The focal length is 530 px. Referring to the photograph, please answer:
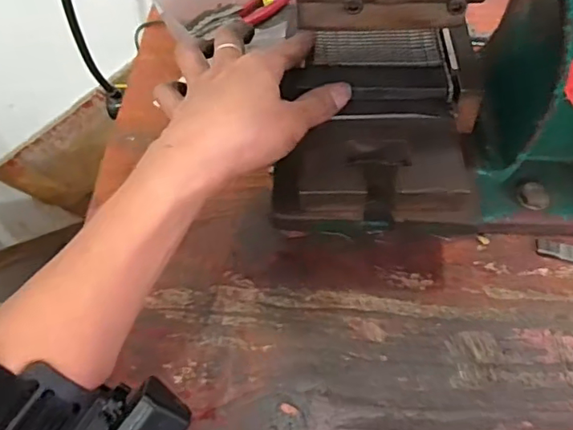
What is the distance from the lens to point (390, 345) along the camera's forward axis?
368 millimetres

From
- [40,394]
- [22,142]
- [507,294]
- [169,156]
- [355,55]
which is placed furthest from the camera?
[22,142]

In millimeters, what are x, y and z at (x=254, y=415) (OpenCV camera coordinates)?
(-19, 127, 349)

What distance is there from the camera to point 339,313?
381 millimetres

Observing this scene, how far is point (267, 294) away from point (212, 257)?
0.175 feet

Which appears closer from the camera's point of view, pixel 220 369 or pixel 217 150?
pixel 217 150

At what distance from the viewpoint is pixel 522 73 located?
1.151ft

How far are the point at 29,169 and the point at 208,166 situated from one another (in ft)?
2.597

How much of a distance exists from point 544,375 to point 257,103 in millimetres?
258

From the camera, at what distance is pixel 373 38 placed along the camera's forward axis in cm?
35.4

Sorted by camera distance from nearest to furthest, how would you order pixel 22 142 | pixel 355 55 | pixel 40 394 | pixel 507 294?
pixel 40 394
pixel 355 55
pixel 507 294
pixel 22 142

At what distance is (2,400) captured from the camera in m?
0.221

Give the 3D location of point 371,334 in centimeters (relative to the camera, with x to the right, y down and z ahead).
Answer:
(5.9, 8.3, 37.2)

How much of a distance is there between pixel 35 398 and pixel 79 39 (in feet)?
1.085

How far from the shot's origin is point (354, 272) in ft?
1.331

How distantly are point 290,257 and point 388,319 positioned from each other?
8.5 cm

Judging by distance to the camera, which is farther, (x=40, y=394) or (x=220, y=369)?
(x=220, y=369)

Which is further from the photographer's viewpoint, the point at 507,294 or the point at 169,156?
the point at 507,294

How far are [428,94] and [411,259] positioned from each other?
5.22 inches

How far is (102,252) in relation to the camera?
0.239 meters

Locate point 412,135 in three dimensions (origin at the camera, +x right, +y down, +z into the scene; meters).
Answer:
(0.082, -0.051, 0.338)

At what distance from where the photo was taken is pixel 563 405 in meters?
0.337

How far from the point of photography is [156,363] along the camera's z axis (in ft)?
1.222
